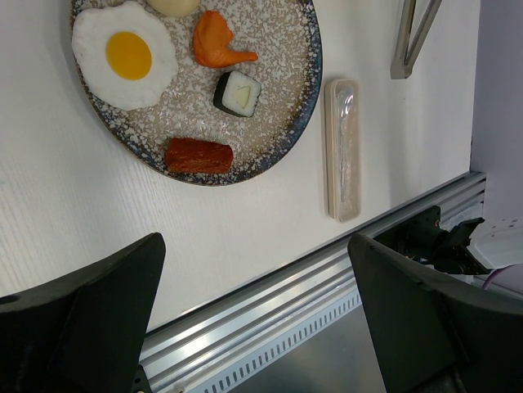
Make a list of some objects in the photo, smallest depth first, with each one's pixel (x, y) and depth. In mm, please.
- fried egg: [125, 56], 276 mm
- orange chicken drumstick: [212, 36], 309 mm
- brown meat piece: [193, 155], 323 mm
- sushi roll: [237, 93], 333 mm
- speckled round plate: [285, 34], 374 mm
- grey metal bracket: [405, 56], 499 mm

